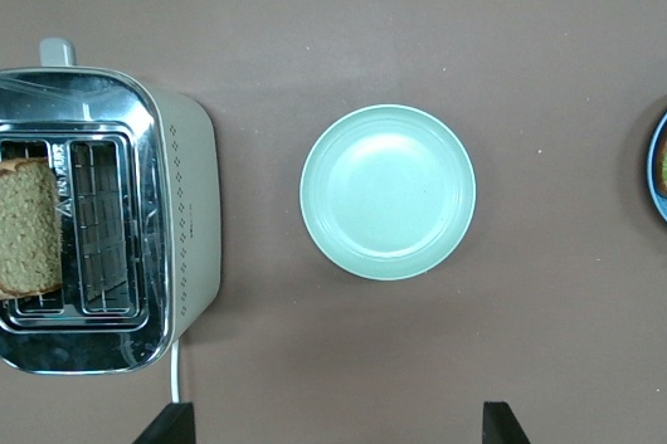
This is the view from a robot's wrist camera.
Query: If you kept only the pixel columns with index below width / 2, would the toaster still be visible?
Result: Yes
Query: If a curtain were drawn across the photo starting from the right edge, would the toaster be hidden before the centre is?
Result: No
